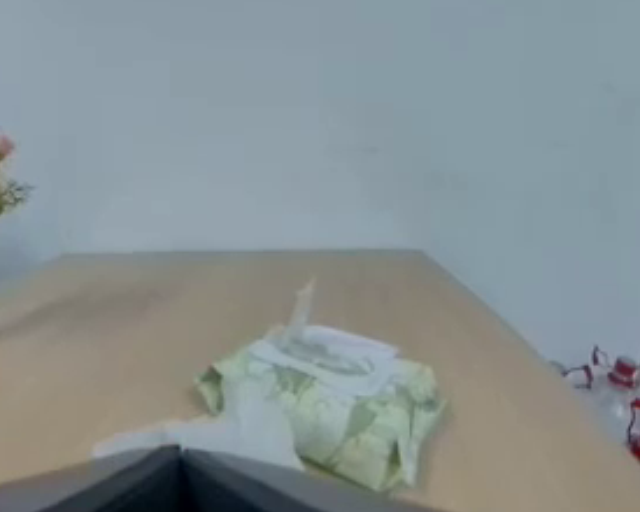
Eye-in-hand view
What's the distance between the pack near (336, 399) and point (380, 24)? about 84.4 cm
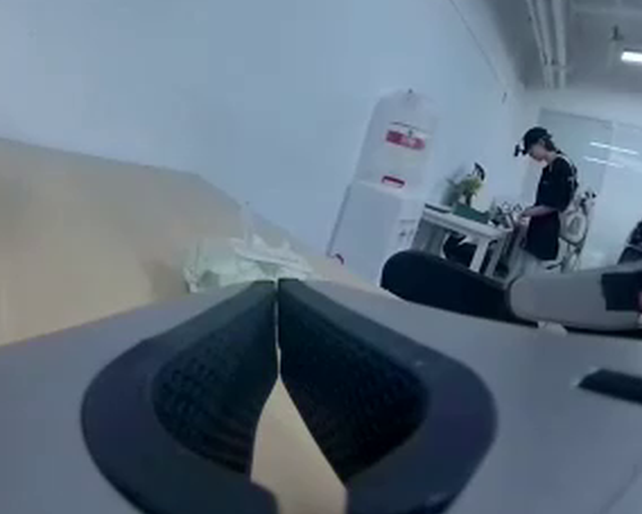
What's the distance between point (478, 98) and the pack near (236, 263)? about 300.5 cm
